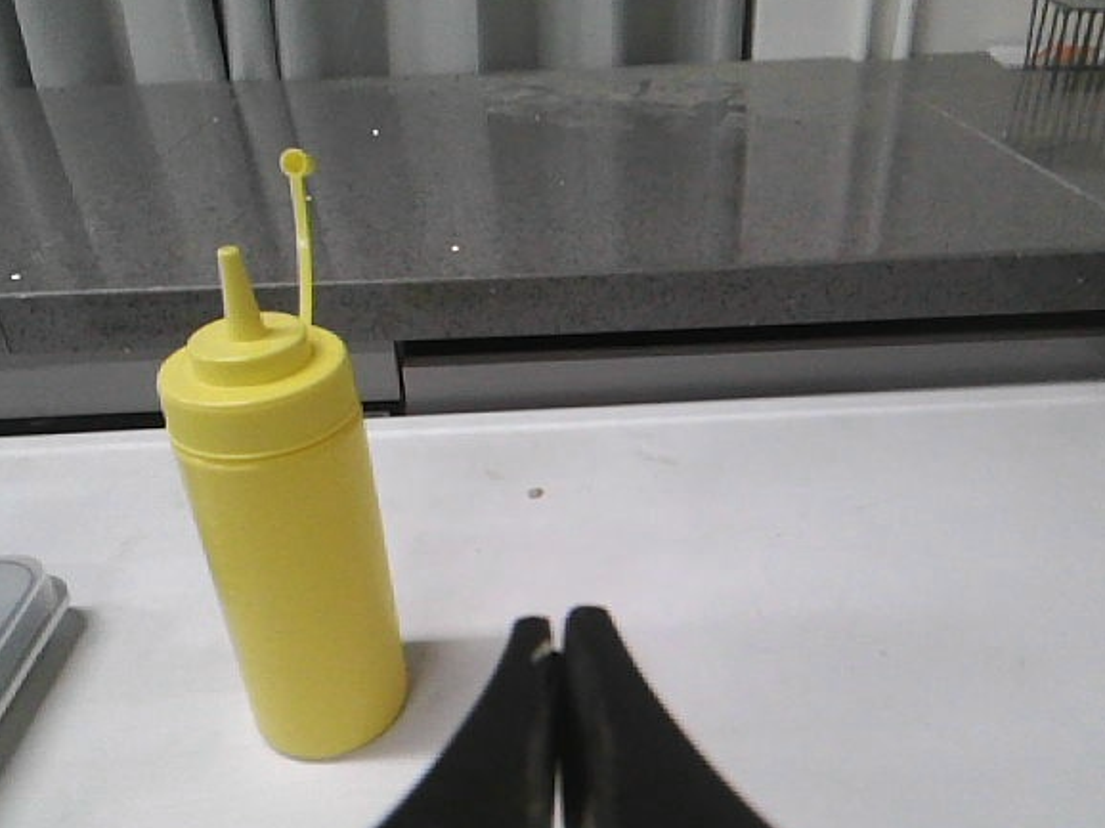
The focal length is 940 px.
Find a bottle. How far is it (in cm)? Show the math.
Position in the image: (257, 394)
Edges: (197, 522), (371, 478)
Size in the image = √((371 − 197)² + (522 − 478)²) = 179 px
Real size ≈ 5.9 cm
Distance = focal length × real size ÷ size in the image = 940 × 5.9 ÷ 179 = 31.0 cm
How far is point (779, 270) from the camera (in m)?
0.553
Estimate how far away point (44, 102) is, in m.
0.984
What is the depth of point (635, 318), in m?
0.566
